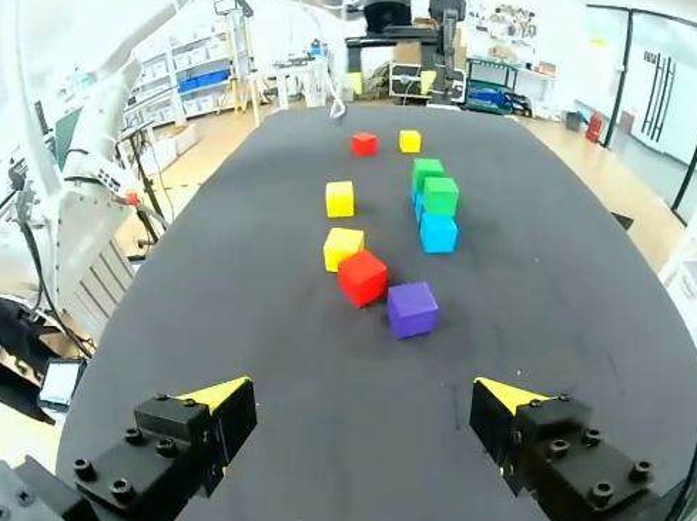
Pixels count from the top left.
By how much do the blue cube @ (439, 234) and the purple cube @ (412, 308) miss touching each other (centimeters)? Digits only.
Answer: 7
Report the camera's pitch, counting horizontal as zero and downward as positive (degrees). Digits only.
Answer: 43
